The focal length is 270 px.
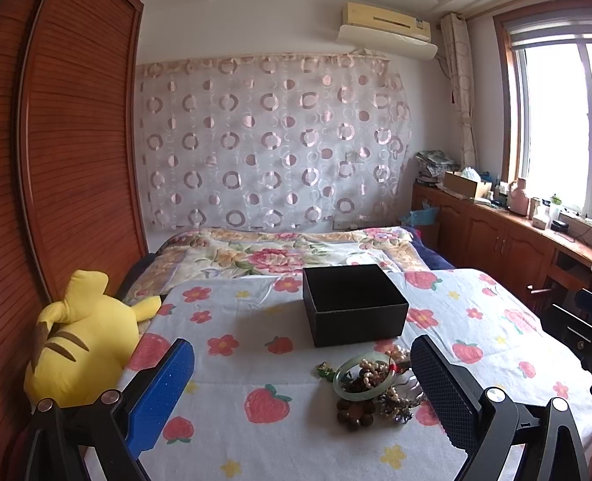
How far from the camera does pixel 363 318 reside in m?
0.322

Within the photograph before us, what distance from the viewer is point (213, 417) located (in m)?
0.225

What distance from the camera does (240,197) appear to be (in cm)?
216.8

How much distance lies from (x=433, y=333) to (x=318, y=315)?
187 millimetres

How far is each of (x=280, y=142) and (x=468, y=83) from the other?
5.655ft

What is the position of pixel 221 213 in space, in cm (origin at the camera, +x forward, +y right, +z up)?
(218.5, -62.1, 23.4)

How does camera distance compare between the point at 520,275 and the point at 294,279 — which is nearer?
the point at 294,279

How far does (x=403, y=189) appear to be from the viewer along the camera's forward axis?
228.1 cm

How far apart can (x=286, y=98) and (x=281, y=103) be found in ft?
0.184

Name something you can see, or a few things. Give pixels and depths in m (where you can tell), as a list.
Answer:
- wooden wardrobe (75,142)
- strawberry-and-flower printed cloth (259,447): 0.196 m
- yellow plush toy (80,342): 0.424 m
- box (355,304)

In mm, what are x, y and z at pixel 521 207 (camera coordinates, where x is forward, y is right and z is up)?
(1287, 1462, 259)

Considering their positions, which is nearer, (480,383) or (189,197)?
(480,383)

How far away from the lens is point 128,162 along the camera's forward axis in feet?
3.500

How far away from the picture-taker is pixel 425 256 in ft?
4.173

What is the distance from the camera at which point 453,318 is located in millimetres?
373

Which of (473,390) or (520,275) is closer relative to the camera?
(473,390)

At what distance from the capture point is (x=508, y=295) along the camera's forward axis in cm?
42.1

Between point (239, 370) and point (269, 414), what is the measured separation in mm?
75
